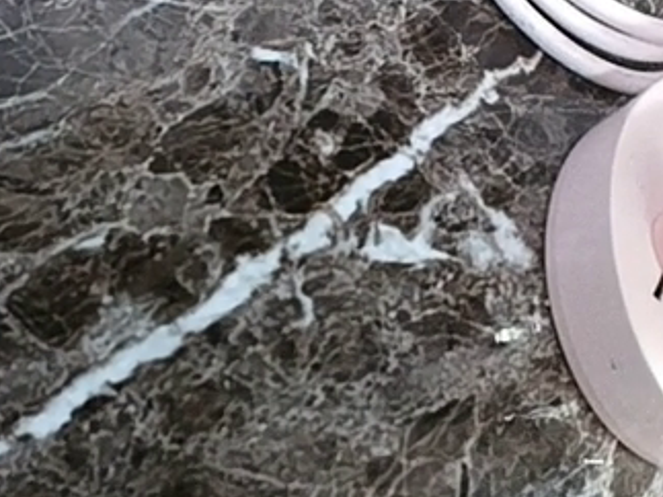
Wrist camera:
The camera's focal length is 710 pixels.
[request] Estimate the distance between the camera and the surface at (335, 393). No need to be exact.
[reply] about 0.15 m
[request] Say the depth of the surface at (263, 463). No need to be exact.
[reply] about 0.14 m
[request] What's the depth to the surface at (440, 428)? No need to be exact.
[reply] about 0.15 m
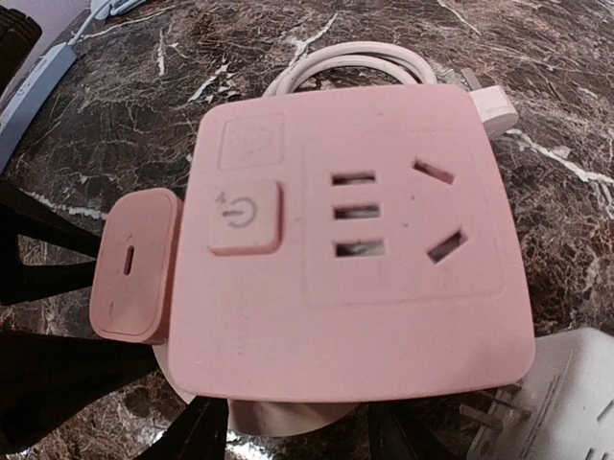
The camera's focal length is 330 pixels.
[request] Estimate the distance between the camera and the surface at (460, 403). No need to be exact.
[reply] about 0.11 m
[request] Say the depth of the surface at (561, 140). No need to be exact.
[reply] about 0.14 m
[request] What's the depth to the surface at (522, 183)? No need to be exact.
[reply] about 0.13 m
